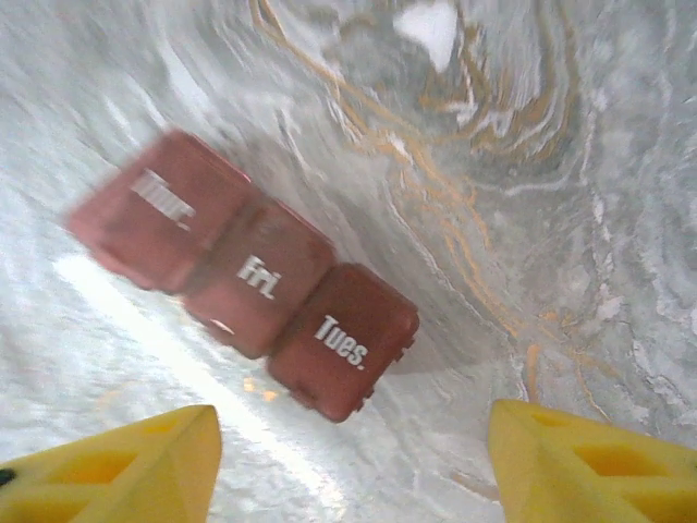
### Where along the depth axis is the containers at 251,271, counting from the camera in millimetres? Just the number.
114

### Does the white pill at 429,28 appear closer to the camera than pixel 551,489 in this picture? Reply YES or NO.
NO.

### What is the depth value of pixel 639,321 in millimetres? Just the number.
136

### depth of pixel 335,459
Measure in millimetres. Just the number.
140

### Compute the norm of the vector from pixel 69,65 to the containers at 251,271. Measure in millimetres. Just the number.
93

